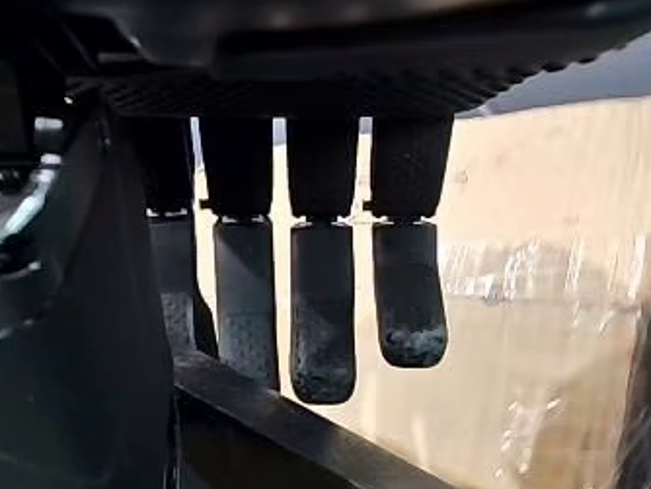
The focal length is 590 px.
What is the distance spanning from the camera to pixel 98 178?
2.47 inches

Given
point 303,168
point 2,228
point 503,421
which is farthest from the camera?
point 503,421

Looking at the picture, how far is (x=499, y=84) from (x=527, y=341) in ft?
0.537

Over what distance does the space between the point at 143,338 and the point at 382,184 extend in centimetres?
7.7

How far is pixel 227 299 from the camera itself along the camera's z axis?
0.139 meters

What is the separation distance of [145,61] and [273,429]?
0.215 ft

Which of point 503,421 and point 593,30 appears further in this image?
point 503,421

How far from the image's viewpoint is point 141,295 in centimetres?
7.4

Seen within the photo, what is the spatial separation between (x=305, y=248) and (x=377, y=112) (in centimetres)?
5.2

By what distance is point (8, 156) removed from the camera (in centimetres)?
5.7

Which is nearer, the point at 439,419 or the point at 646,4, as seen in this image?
the point at 646,4

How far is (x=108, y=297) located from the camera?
0.065 meters

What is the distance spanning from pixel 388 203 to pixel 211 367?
56 millimetres

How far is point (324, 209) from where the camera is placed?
138 millimetres

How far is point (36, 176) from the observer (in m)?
0.056

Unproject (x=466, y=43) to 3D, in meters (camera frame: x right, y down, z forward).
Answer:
(0.014, -0.020, 0.061)

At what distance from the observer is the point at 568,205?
0.237 m

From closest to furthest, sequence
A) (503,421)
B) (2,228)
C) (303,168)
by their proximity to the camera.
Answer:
(2,228)
(303,168)
(503,421)

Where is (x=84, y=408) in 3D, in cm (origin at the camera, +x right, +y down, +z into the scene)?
(-2.8, 1.9, 6.4)

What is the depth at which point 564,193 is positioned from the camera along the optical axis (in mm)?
239

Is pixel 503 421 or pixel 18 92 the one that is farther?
pixel 503 421

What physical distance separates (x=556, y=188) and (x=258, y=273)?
0.149 metres

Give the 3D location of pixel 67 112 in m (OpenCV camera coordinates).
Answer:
(-0.028, -0.014, 0.060)
